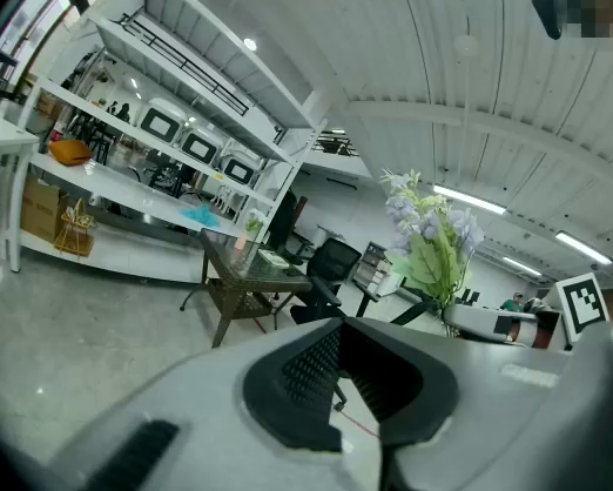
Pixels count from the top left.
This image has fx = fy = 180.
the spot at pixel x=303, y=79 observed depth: 1.97 m.
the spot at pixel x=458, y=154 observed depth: 1.79 m.
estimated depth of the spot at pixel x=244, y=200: 2.03 m.
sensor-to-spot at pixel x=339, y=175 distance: 5.30 m.
